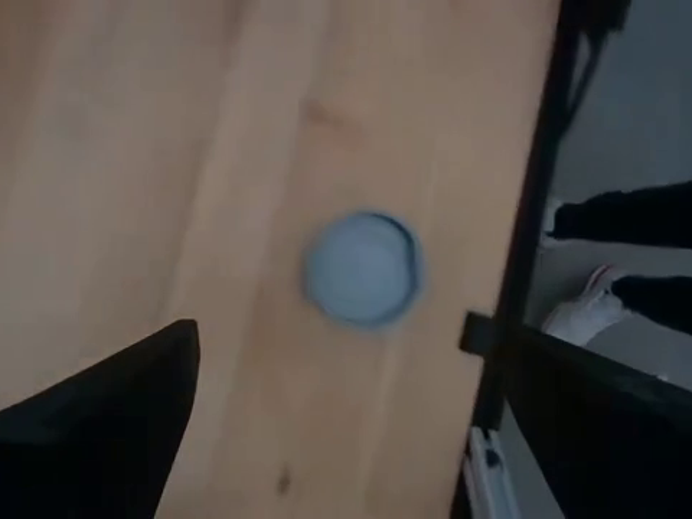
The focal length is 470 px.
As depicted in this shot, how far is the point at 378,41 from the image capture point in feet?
0.976

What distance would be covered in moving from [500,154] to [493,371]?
0.472 ft

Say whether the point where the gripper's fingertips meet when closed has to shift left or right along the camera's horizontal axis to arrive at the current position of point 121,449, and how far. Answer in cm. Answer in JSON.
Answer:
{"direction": "left", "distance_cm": 3.6}

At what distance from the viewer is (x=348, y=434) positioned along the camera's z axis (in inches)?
11.29

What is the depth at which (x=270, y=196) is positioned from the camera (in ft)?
0.904

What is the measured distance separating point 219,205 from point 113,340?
0.096m

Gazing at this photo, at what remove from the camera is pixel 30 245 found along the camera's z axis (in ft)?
0.777

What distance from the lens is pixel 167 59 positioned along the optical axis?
260mm

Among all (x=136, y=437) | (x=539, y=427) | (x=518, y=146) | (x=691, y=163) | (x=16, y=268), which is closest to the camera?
(x=136, y=437)

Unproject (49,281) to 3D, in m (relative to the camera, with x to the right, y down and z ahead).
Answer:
(-0.159, 0.012, 0.239)

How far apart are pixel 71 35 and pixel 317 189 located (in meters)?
0.160

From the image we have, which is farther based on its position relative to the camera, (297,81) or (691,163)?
(691,163)

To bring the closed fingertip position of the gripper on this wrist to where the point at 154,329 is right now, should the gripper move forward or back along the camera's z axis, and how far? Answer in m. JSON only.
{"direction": "forward", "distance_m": 0.145}

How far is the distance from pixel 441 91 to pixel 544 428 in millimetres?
261

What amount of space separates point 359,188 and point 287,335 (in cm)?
10.0

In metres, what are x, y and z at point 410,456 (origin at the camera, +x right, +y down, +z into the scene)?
(0.040, 0.125, 0.298)

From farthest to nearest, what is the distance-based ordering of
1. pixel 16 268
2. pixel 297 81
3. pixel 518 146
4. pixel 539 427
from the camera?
pixel 518 146 > pixel 297 81 > pixel 16 268 > pixel 539 427

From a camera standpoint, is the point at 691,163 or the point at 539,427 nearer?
the point at 539,427

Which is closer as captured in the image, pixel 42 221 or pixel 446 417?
pixel 42 221

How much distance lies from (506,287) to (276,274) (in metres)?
0.155

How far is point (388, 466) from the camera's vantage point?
294mm

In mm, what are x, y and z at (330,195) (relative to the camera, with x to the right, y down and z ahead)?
(-10, -39, 286)

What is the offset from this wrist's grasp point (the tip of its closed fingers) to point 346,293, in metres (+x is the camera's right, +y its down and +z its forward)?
(-0.002, -0.002, 0.147)

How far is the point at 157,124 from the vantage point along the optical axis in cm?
25.8

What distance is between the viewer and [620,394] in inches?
2.90

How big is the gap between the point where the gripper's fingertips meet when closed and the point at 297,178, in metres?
0.187

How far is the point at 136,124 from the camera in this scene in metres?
0.254
